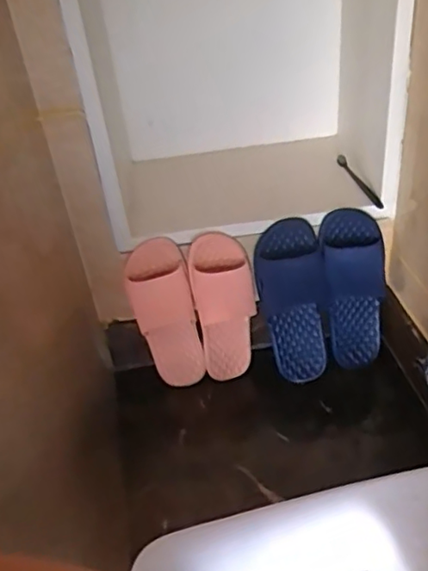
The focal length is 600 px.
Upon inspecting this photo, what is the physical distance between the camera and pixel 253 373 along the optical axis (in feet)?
3.429

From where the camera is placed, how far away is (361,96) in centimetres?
101.5

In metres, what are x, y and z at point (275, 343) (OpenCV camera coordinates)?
(0.104, 0.098, 1.013)

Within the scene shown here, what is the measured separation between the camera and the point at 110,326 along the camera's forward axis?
40.74 inches

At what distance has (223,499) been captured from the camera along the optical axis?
868 mm

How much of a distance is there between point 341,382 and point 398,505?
1.046 ft

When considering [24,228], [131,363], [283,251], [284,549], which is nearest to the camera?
[284,549]

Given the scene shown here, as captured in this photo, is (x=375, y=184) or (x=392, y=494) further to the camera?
(x=375, y=184)

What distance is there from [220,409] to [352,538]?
1.109ft

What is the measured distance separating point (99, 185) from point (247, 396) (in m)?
0.422

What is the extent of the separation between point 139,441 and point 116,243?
31.7 cm

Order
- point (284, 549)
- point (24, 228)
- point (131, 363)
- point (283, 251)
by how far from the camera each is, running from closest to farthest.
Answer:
point (284, 549) < point (24, 228) < point (283, 251) < point (131, 363)

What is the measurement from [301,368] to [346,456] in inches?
7.15

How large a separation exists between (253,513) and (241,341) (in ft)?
1.087

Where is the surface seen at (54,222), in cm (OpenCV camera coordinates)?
(-23.8, -9.4, 90.2)

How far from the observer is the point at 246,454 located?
918 millimetres

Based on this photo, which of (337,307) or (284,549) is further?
(337,307)

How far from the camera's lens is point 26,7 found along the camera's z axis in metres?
0.728

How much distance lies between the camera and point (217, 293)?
961 mm

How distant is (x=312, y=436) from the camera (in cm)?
91.4

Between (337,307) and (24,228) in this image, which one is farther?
(337,307)

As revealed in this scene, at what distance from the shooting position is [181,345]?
101.2cm

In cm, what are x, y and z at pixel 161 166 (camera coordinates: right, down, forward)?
(-9.9, -22.5, 113.0)
